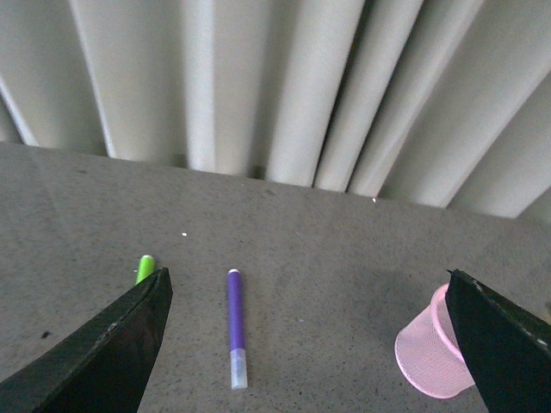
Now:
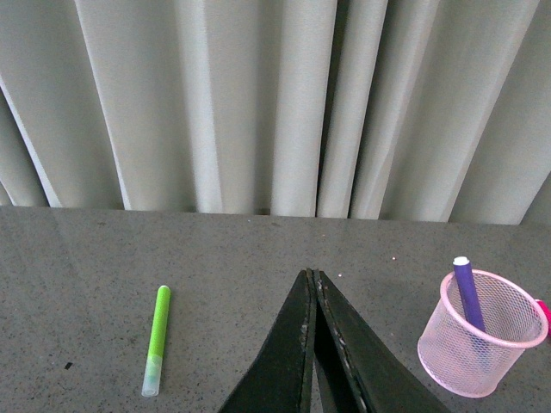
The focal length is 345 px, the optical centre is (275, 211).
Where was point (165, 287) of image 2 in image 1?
[149, 257]
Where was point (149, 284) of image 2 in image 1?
[132, 250]
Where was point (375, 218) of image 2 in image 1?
[374, 195]
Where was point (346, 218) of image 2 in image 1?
[344, 192]
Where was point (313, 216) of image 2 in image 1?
[310, 186]
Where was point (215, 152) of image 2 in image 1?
[212, 110]
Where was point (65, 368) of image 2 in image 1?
[43, 337]
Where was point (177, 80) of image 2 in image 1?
[175, 18]
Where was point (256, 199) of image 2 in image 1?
[251, 160]
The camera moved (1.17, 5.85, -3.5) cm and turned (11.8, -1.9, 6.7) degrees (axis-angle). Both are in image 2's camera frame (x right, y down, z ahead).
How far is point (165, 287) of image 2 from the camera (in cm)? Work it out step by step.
Same point in image 1: (149, 257)
Lens distortion: small
With the camera's turn undone = (149, 257) rotated by (-11.8, 1.9, -6.7) degrees = (166, 346)
Parallax in y = 346 − 287 = 59 px
Pixels from centre = 346 − 211 = 135 px
Depth = (focal length × move down − pixels from centre × move ahead) ÷ parallax = (345 × 5.85 − 135 × (-3.5)) ÷ 59 = (2018.25 − (-472.5)) ÷ 59 = 2490.75 ÷ 59 = 42.2 cm
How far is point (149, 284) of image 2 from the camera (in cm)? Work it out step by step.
Same point in image 1: (132, 250)
Lens distortion: small
With the camera's turn undone = (132, 250) rotated by (-11.8, 1.9, -6.7) degrees = (148, 340)
Parallax in y = 340 − 284 = 56 px
Pixels from centre = 340 − 211 = 129 px
Depth = (focal length × move down − pixels from centre × move ahead) ÷ parallax = (345 × 5.85 − 129 × (-3.5)) ÷ 56 = (2018.25 − (-451.5)) ÷ 56 = 2469.75 ÷ 56 = 44.1 cm
